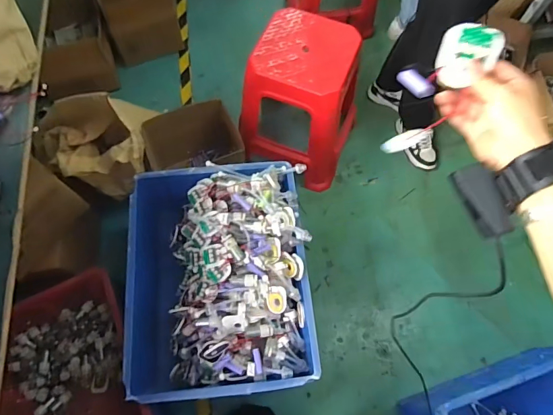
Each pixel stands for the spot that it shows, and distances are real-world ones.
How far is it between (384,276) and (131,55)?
4.729 feet

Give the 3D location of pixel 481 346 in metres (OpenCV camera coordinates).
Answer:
(0.690, 0.467, 1.347)

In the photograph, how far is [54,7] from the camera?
170.6 centimetres

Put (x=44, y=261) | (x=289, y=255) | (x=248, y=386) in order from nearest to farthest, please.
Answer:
1. (x=248, y=386)
2. (x=289, y=255)
3. (x=44, y=261)

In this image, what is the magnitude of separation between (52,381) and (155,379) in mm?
343

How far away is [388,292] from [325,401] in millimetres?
425

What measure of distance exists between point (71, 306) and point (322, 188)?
0.934m

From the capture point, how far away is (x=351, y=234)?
149.9 centimetres

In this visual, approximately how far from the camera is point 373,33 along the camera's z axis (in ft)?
6.355

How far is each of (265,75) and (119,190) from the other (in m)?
0.562

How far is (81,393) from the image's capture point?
1.182 m

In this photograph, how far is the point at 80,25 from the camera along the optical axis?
1.772m

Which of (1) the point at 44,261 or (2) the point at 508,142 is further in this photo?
(1) the point at 44,261

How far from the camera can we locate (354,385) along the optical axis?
1305mm

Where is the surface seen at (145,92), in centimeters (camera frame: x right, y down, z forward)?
(-62.1, -54.3, 187.7)

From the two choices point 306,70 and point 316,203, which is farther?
point 316,203

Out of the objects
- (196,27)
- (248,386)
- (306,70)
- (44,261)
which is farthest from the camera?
(196,27)

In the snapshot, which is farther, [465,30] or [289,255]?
[289,255]

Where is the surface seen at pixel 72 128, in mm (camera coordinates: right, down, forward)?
(-612, -237, 1191)

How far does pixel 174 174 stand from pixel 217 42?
112.0 cm

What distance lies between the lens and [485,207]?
36.8cm

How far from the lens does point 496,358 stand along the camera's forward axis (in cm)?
133.8

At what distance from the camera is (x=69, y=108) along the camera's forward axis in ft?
3.786
